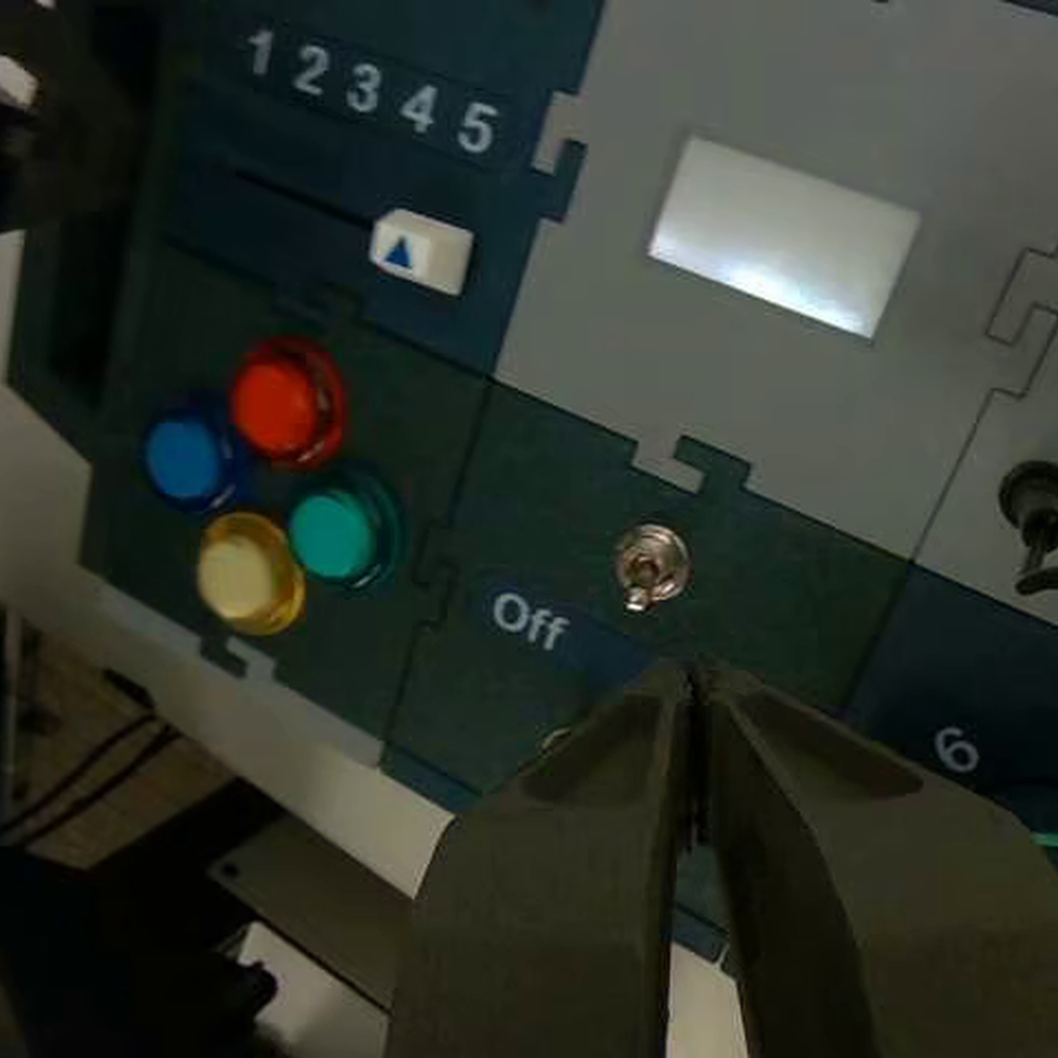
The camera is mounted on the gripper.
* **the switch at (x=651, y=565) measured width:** 1.8 centimeters
